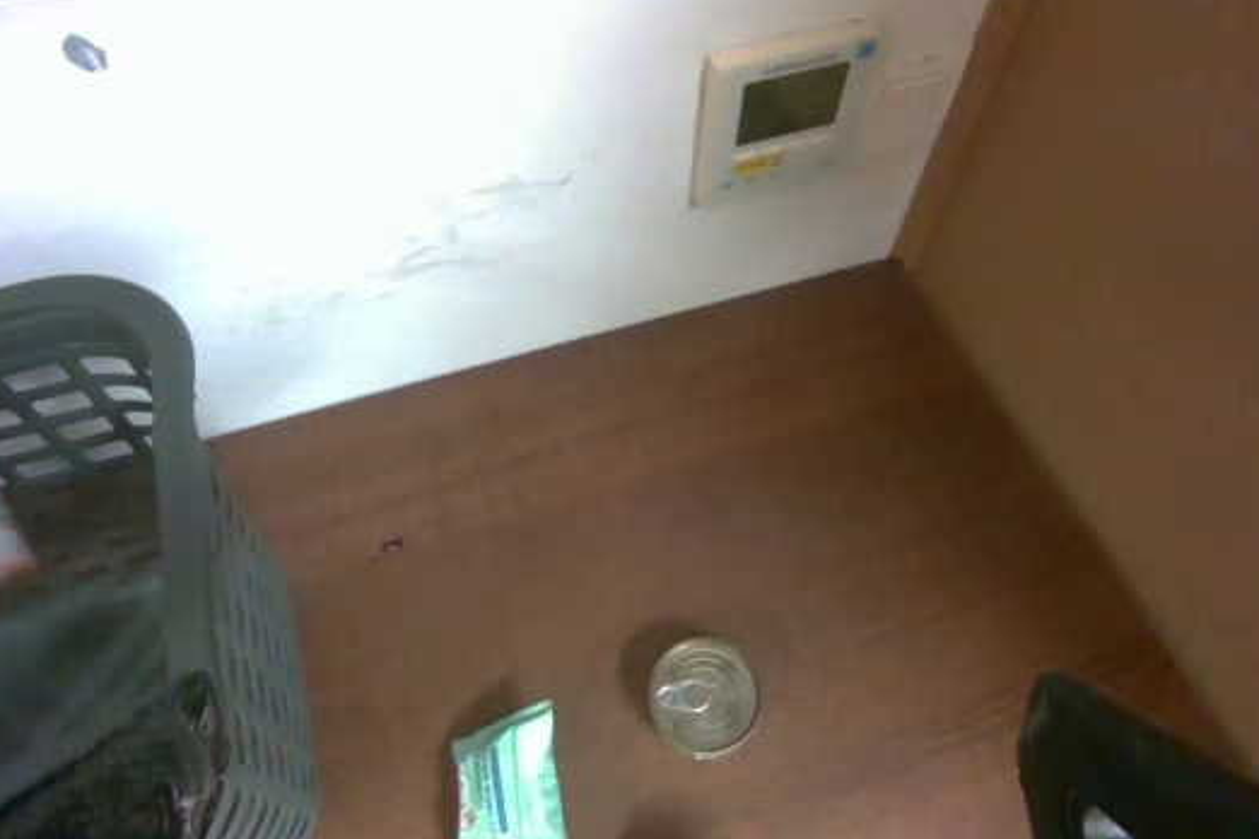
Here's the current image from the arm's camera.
* **the can physical width:** 7.3 cm
* **camera depth of the can:** 52.1 cm
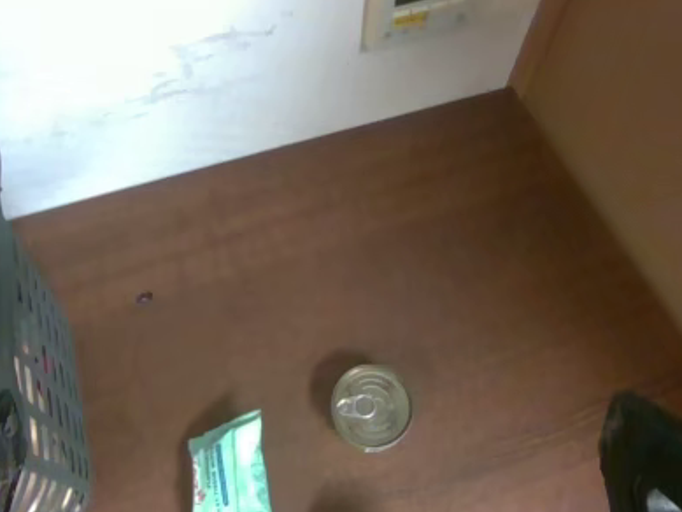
* **camera depth of the pale green wipes pack:** 48.6 cm
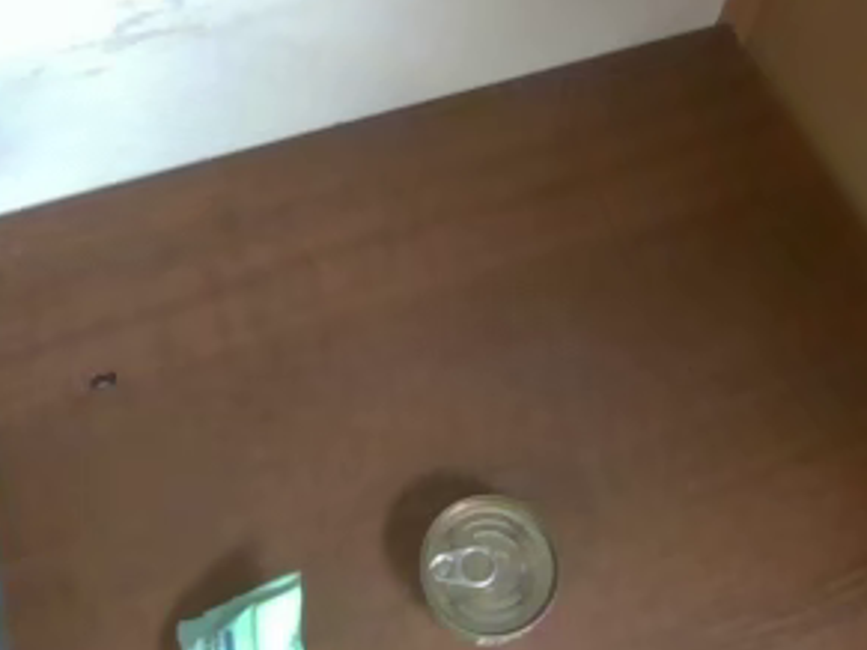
* **camera depth of the can:** 52.2 cm
